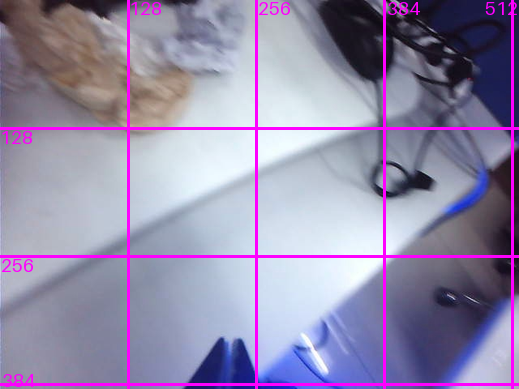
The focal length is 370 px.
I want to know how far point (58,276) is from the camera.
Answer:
0.24m
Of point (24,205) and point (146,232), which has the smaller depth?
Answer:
Point (24,205)
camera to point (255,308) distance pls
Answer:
0.32m
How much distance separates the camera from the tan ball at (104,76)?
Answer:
0.24m
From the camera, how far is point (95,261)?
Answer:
0.28m
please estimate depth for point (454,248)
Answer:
1.47m
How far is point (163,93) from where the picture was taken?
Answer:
0.29m
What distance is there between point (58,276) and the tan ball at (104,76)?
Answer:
0.13m
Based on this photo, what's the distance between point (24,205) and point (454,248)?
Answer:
1.54m
